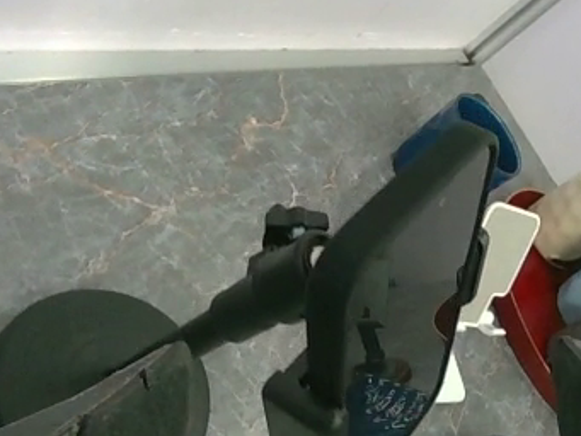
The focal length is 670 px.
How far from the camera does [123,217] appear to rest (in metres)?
0.41

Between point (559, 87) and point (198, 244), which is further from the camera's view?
point (559, 87)

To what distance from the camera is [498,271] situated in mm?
478

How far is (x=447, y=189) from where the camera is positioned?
0.541 feet

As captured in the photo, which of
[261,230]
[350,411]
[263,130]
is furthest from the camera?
[263,130]

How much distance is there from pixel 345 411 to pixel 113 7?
0.37 m

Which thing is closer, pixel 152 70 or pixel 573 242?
pixel 152 70

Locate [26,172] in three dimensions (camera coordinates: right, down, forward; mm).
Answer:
(-144, -24, 390)

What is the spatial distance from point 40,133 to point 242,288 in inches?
8.41

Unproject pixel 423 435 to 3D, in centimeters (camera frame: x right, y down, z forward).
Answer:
(9.6, 15.8, 46.9)

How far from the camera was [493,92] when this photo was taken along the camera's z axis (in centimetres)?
88.2

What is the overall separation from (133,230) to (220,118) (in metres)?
0.14

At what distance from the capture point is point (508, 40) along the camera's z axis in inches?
35.78

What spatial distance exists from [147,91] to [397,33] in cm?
37.4

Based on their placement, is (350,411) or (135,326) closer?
(350,411)

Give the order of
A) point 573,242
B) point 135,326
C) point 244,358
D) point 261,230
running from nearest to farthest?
point 135,326, point 244,358, point 261,230, point 573,242

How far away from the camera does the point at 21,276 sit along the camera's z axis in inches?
14.01

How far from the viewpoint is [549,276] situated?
27.78 inches

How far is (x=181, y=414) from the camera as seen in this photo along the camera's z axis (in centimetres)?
14.2

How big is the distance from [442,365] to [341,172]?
350mm

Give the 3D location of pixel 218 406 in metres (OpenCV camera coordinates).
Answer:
(-0.040, 0.108, 0.383)

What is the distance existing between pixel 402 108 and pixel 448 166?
1.791ft

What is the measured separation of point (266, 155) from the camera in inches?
20.61
